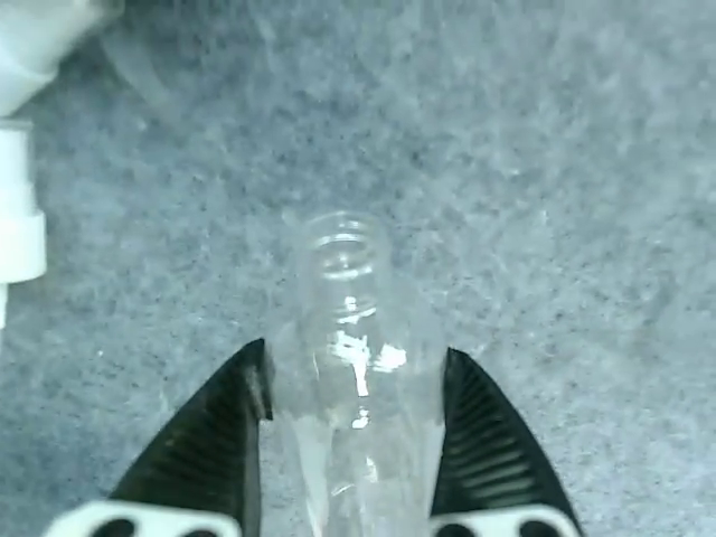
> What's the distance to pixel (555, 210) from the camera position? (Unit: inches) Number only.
5.5
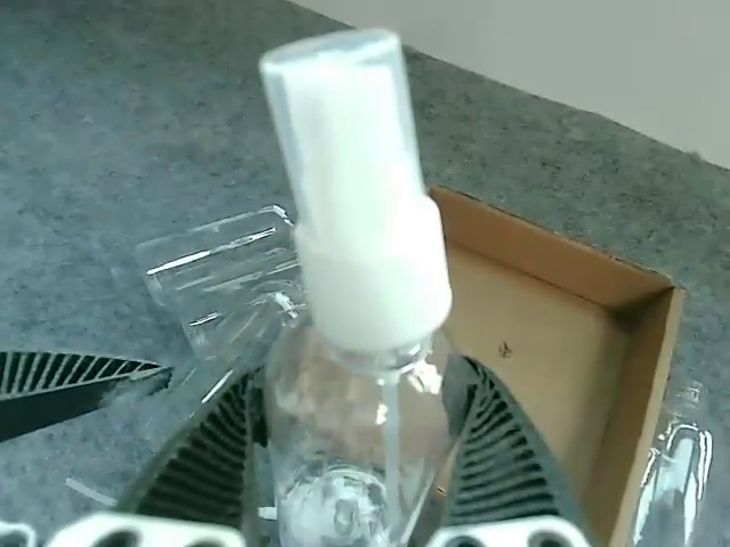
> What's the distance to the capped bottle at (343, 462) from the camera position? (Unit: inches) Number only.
4.1
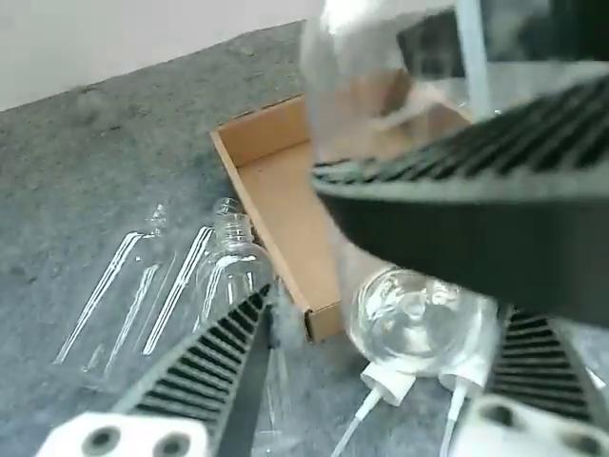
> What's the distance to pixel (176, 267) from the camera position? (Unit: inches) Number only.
10.9
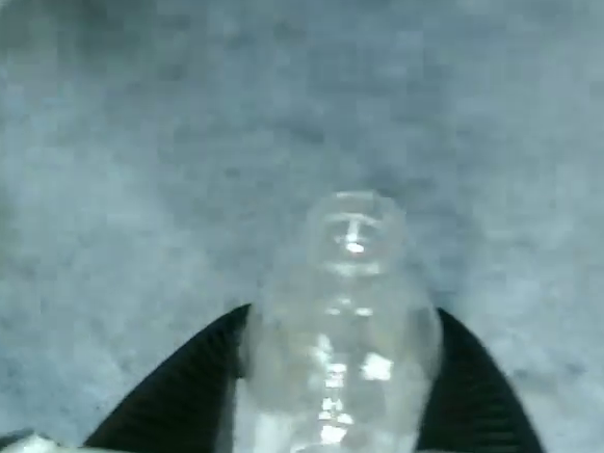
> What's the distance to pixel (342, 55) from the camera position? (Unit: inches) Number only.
3.3
